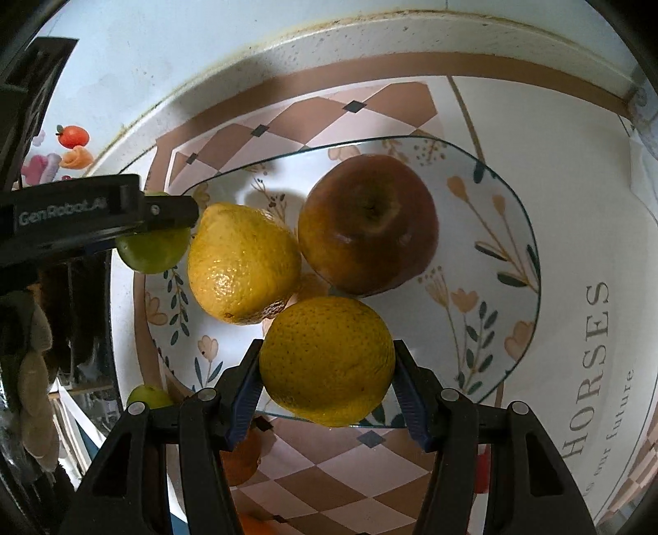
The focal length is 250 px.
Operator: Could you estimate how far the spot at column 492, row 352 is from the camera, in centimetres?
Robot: It's about 10.9 centimetres away.
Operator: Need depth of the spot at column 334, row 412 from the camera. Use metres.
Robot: Its depth is about 0.084 metres.
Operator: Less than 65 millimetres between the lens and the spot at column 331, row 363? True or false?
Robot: False
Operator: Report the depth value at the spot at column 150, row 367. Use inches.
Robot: 8.4 inches from the camera.
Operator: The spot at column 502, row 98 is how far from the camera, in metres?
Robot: The depth is 0.125 metres.
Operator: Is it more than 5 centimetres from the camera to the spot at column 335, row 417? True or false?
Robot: True
